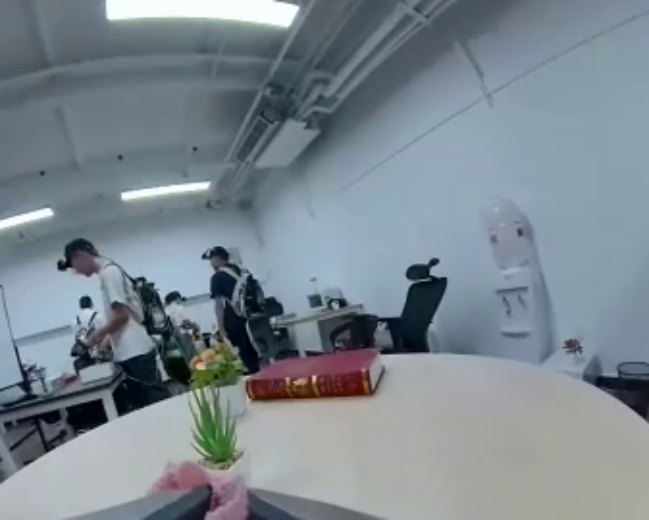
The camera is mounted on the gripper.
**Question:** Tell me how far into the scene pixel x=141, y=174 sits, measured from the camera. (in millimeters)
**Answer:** 3647 mm

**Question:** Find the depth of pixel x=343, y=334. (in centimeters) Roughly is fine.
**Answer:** 295 cm

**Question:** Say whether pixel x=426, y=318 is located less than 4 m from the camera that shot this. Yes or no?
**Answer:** yes

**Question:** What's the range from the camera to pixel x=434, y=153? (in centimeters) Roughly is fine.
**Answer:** 277 cm

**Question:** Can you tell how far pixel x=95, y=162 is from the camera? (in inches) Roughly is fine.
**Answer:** 128 in

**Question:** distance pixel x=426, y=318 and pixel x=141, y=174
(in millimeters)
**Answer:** 3913 mm

